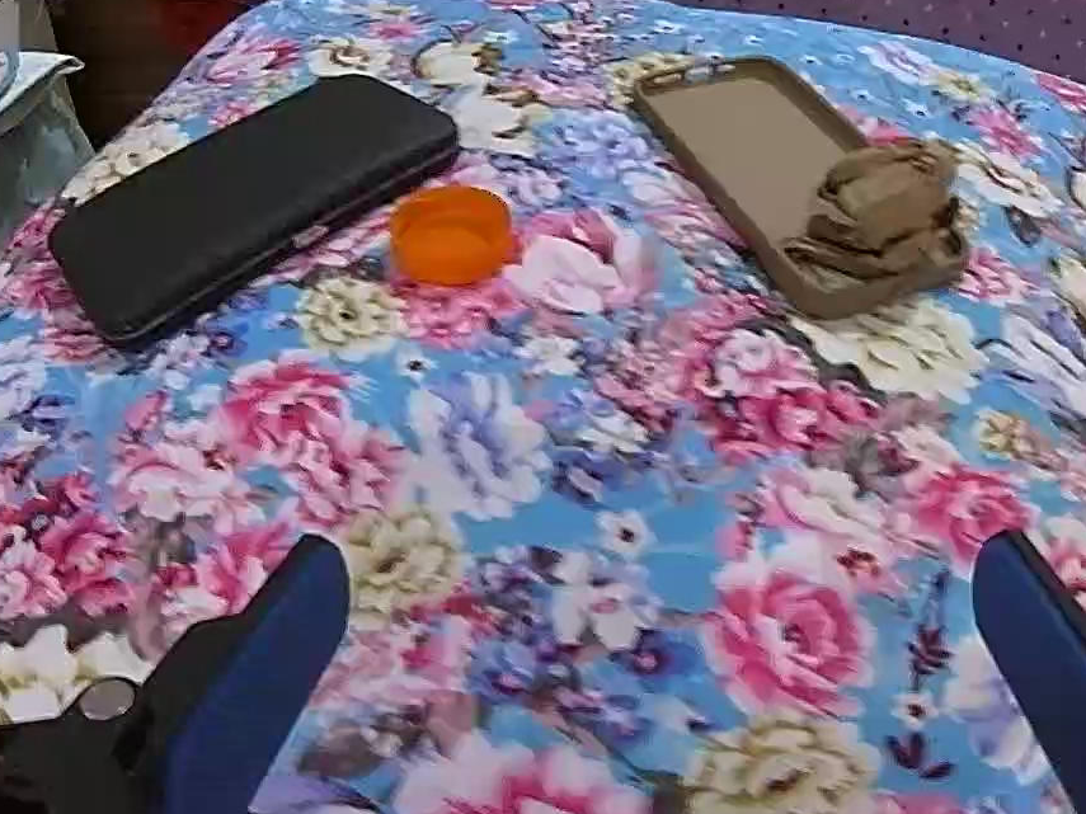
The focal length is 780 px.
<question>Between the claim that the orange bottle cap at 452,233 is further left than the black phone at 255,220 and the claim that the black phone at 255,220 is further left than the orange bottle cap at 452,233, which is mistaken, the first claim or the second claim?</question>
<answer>the first claim</answer>
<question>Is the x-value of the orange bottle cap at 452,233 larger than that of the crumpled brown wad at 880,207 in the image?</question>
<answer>no</answer>
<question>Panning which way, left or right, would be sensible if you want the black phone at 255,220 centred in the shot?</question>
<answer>left</answer>
